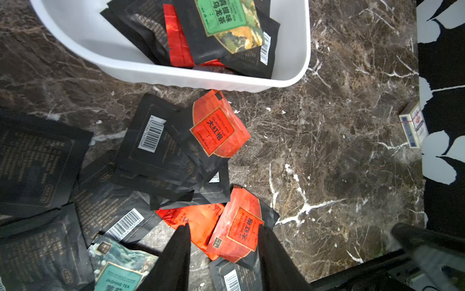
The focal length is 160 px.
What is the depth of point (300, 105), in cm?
27.2
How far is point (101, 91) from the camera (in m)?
0.17
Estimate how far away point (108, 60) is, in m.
0.12
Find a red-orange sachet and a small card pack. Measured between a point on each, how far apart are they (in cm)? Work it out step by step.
Red-orange sachet: at (236, 234), depth ≈ 20.4 cm
Small card pack: at (412, 123), depth ≈ 38.3 cm
Difference across the image ≈ 44.9 cm
Depth difference = 38.3 − 20.4 = 17.9 cm
Distance = √(difference across the image² + depth difference²) = √(44.9² + 17.9²) = 48.3 cm
